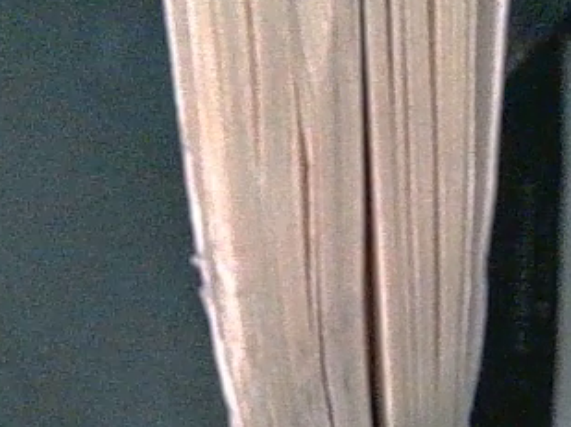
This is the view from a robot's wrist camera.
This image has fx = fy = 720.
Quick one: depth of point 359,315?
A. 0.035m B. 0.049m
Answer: B
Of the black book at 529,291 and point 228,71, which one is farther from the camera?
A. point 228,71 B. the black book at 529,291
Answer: B
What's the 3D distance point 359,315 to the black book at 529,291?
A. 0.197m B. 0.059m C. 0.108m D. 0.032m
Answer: A
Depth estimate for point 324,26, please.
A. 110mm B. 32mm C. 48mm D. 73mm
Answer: C
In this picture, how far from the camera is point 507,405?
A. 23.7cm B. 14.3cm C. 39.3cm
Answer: A
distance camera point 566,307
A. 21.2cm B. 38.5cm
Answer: A
